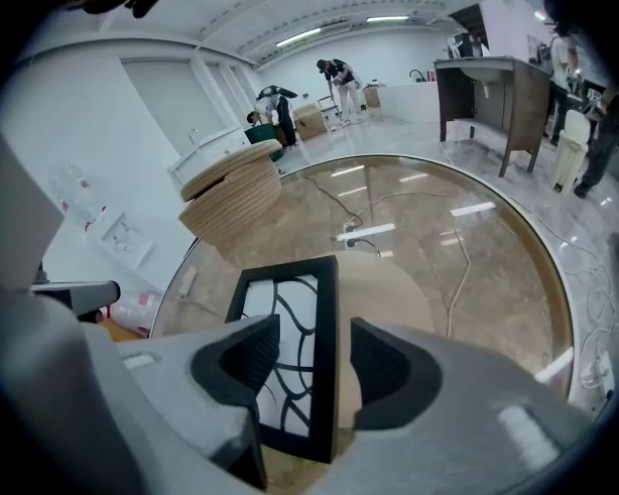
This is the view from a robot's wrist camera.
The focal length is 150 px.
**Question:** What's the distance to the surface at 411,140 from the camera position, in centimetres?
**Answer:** 124.4 cm.

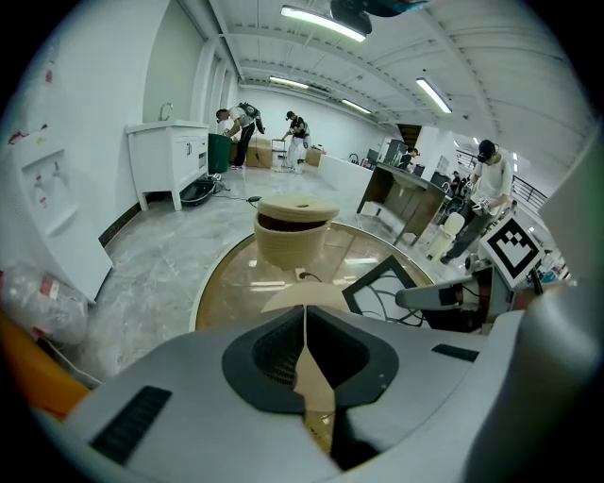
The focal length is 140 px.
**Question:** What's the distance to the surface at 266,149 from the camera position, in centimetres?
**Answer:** 297.7 cm.

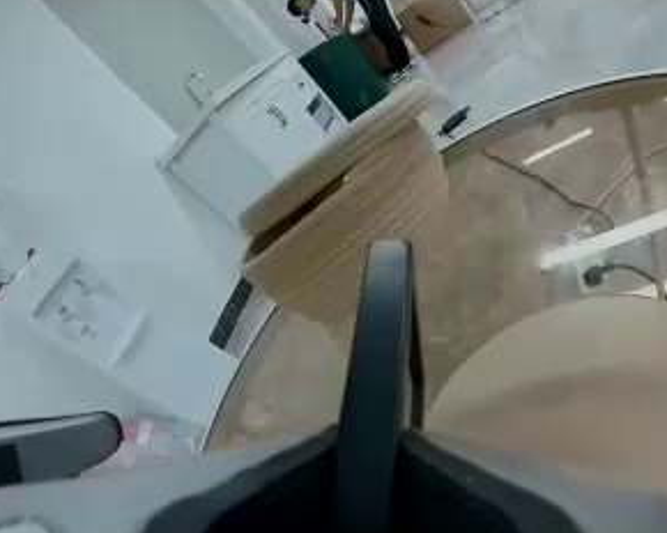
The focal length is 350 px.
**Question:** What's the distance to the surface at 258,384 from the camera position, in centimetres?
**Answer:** 38.8 cm.

